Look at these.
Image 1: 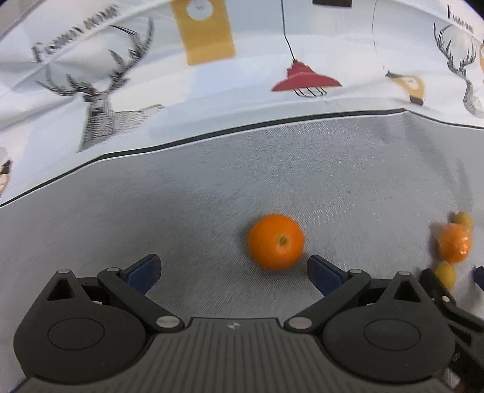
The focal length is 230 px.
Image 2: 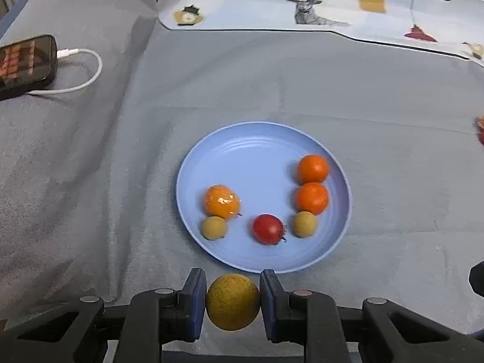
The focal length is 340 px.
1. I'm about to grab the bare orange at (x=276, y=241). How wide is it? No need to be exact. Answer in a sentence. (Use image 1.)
That'd be about 4 centimeters.
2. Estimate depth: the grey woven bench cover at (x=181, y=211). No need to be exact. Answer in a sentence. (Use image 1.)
That's 17 centimeters.
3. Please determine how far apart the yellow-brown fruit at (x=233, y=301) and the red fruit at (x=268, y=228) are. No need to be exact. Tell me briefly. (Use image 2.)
Just about 22 centimeters.
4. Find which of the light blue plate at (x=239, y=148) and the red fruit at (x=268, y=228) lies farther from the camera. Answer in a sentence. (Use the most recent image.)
The light blue plate is further.
